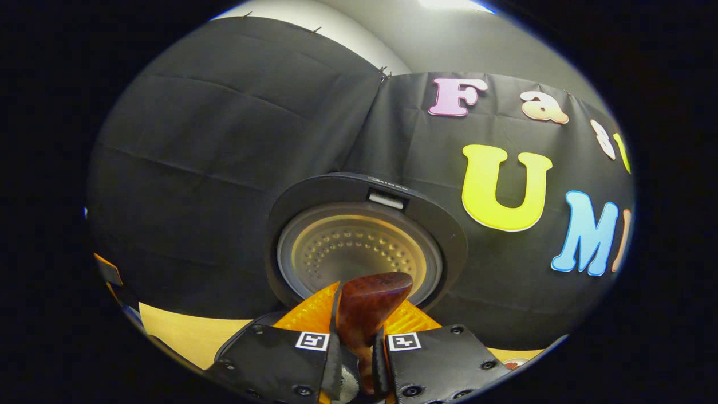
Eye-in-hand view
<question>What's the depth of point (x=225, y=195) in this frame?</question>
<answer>Depth: 570 millimeters.</answer>
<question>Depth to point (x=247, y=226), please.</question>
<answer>The depth is 587 millimeters.</answer>
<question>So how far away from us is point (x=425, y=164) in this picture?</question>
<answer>Roughly 641 millimeters.</answer>
